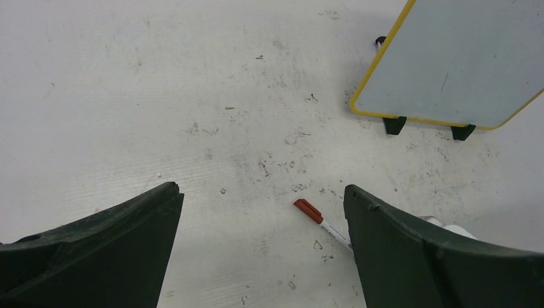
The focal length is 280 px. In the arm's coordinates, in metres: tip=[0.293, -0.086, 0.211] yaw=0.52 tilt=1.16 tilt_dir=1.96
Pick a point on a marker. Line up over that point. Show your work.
Marker: at (303, 205)
Where the gripper would land: (216, 211)
Gap right in the image ~ 0.104 m
Gap up in the image ~ 0.010 m
Image right, in the arm's axes = (cos(yaw), sin(yaw)) = (cos(0.52), sin(0.52)) = (0.868, 0.497)
Image up, in the arm's axes = (-sin(yaw), cos(yaw)) = (-0.497, 0.868)
Move = gap right * image right + gap up * image up = 0.104 * (0.868, 0.497) + 0.010 * (-0.497, 0.868) = (0.085, 0.060) m
Goal = tip + move = (0.293, -0.086) + (0.085, 0.060) = (0.378, -0.026) m
Length of the move = sqrt(0.085**2 + 0.060**2) = 0.104 m
Lined up before moving (within 0.02 m)? 0.104 >= 0.02, so no
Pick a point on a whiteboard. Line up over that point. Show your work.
Whiteboard: at (454, 75)
Where the gripper would land: (216, 211)
Gap right in the image ~ 0.294 m
Gap up in the image ~ 0.183 m
Image right, in the arm's axes = (cos(yaw), sin(yaw)) = (cos(0.52), sin(0.52)) = (0.868, 0.497)
Image up, in the arm's axes = (-sin(yaw), cos(yaw)) = (-0.497, 0.868)
Move = gap right * image right + gap up * image up = 0.294 * (0.868, 0.497) + 0.183 * (-0.497, 0.868) = (0.164, 0.305) m
Goal = tip + move = (0.293, -0.086) + (0.164, 0.305) = (0.457, 0.219) m
Length of the move = sqrt(0.164**2 + 0.305**2) = 0.346 m
Lined up before moving (within 0.02 m)? 0.346 >= 0.02, so no
